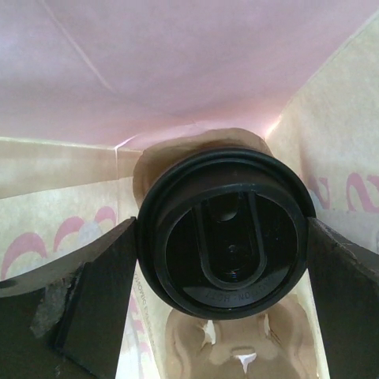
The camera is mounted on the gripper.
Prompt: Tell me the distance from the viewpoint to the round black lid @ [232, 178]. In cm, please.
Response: 13.2 cm

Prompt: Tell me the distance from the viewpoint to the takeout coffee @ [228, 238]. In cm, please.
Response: 14.7 cm

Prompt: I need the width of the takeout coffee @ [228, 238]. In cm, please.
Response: 8.0 cm

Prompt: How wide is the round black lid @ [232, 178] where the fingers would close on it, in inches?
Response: 3.2 in

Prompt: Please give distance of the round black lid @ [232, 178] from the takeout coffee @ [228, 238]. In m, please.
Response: 0.032 m

